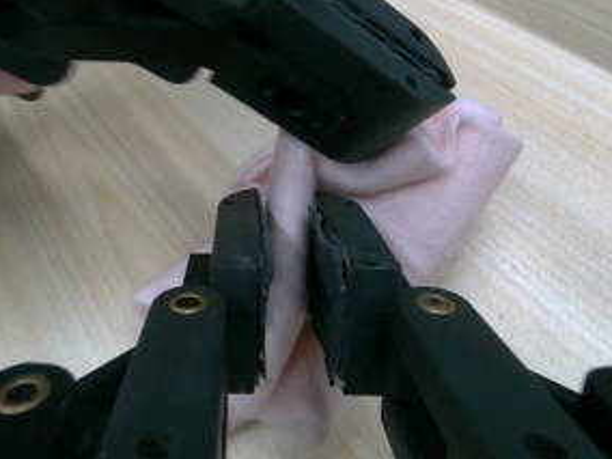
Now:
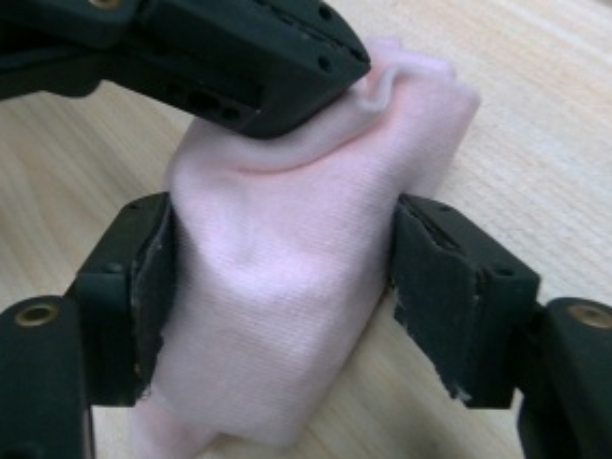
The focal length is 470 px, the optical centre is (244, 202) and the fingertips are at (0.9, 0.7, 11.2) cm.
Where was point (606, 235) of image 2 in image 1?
out of view
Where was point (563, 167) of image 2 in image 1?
[588, 217]
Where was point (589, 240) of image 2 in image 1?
out of view
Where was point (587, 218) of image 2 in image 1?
[611, 265]
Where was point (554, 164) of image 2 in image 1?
[580, 215]
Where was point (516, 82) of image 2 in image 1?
[543, 141]
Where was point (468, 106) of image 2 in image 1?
[513, 156]
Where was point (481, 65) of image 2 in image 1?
[511, 125]
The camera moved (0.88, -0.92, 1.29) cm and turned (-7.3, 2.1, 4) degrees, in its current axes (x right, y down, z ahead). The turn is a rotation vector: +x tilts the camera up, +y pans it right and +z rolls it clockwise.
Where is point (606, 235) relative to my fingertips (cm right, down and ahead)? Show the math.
In image 1: out of view, so can't triangulate
Estimated depth ≈ 10.4 cm
Right of the camera = (x - centre x) * depth / focal length = (606 - 244) * 10.4 / 470 = 8.0 cm
Down from the camera = (y - centre y) * depth / focal length = (235 - 202) * 10.4 / 470 = 0.7 cm
From the fingertips = (right, down, depth) - fingertips = (8.0, 0.7, 10.4) - (0.9, 0.7, 11.2) = (7.1, 0.0, -0.8) cm
If I closed now, would that point be between the fingertips? no
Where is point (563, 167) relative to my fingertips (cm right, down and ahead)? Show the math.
In image 1: (588, 217)
Lens distortion: small
With the camera's turn undone = (588, 217) rotated by (7.3, -2.1, -4) degrees = (563, 134)
Shift in y = 134 - 167 = -33 px
Pixels from centre = 134 - 202 = -68 px
Depth = (focal length * move down - pixels from centre * move ahead) / shift = (470 * (-0.92) - (-68) * 1.29) / (-33) = (-432.4 - (-87.72)) / (-33) = -344.68 / (-33) = 10.4 cm
Right of the camera = (x - centre x) * depth / focal length = (563 - 244) * 10.4 / 470 = 7.1 cm
Down from the camera = (y - centre y) * depth / focal length = (167 - 202) * 10.4 / 470 = -0.8 cm
From the fingertips = (right, down, depth) - fingertips = (7.1, -0.8, 10.4) - (0.9, 0.7, 11.2) = (6.2, -1.5, -0.8) cm
If I closed now, would that point be between the fingertips? no
